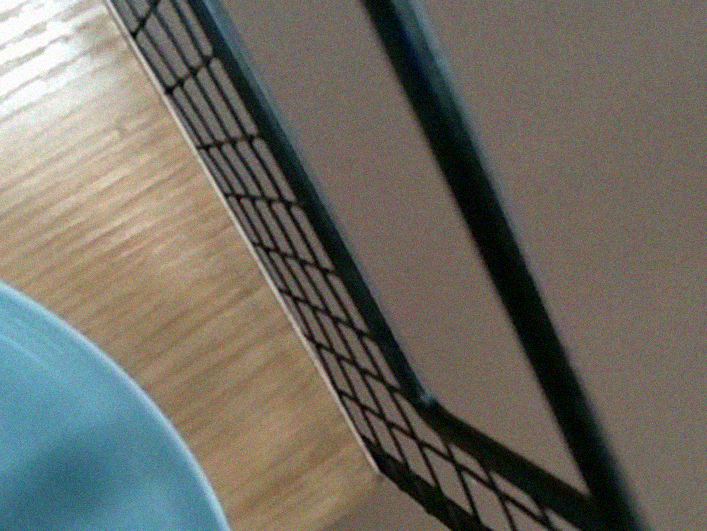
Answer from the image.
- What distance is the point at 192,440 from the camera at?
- It's 15.6 cm away.
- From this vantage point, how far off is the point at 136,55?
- It's roughly 14.4 cm from the lens.
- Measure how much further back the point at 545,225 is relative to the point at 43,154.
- Around 23.7 cm deeper.
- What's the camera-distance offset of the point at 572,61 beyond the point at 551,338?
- 29.5 cm behind.
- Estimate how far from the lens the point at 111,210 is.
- About 14.5 cm.
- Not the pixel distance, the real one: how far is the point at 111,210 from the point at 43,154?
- 1.6 cm
